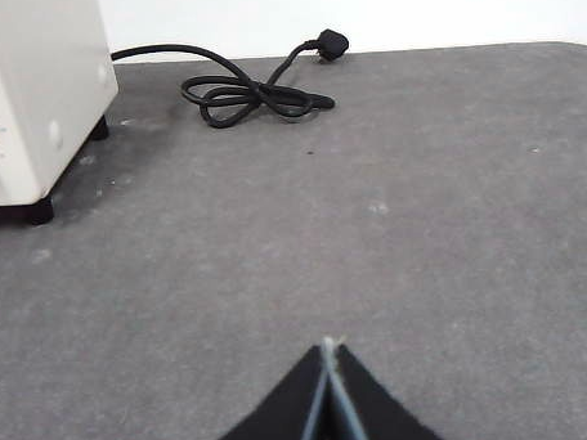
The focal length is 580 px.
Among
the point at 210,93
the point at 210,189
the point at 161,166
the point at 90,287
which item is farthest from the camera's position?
the point at 210,93

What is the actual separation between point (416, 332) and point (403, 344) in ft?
0.038

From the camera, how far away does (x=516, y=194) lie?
0.419 meters

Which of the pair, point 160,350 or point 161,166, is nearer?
point 160,350

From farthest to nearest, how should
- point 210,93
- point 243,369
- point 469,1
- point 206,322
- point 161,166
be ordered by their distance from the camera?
point 469,1 → point 210,93 → point 161,166 → point 206,322 → point 243,369

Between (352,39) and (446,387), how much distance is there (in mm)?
552

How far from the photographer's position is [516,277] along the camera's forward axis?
33.7 centimetres

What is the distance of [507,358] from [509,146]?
257 millimetres

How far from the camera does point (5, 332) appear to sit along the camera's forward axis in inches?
12.58

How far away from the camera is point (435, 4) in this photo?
0.708 m

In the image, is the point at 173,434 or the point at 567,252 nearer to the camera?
the point at 173,434

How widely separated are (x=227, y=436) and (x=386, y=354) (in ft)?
0.700

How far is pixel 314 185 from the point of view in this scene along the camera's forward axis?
0.447 m

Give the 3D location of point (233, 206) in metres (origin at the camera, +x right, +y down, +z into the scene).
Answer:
(-0.043, -0.010, 0.425)

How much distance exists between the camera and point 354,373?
10.9 cm

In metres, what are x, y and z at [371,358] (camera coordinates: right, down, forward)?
(0.039, 0.070, 0.288)

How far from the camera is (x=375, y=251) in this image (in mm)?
367

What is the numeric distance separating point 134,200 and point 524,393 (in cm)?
30.1

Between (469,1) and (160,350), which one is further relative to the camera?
(469,1)

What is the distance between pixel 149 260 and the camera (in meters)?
0.371

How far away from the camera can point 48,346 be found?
30.9 cm

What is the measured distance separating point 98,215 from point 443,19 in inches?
19.69

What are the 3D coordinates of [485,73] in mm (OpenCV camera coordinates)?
(217, -165, 651)
